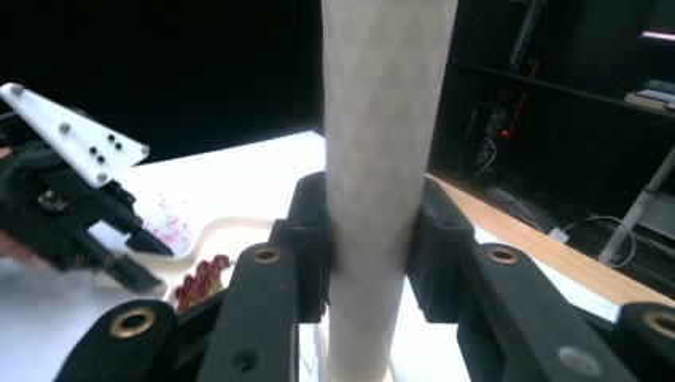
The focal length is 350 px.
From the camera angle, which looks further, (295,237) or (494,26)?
(494,26)

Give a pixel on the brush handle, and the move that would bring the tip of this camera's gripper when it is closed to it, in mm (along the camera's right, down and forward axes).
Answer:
(382, 120), offset (0, -20, -45)

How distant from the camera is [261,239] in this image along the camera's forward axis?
38.0cm

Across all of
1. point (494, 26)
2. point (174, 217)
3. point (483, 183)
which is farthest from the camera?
point (483, 183)

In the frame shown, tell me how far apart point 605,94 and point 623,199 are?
0.47 metres

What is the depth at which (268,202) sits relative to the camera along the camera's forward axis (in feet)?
1.47

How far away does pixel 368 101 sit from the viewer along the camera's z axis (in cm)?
6.6

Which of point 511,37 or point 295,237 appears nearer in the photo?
point 295,237

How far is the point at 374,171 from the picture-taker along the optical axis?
73mm

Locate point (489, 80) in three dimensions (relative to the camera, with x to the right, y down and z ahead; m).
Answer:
(0.489, -0.354, 1.104)

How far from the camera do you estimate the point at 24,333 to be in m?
0.26

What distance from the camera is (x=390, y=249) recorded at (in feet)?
0.28

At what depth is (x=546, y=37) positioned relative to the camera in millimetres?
1708

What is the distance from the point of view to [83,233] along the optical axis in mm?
256

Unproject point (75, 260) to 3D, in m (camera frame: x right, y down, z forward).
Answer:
(-0.189, 0.050, 0.248)

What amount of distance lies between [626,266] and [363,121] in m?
1.93

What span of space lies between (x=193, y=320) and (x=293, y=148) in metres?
0.54

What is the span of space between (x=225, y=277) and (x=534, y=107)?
6.134 ft
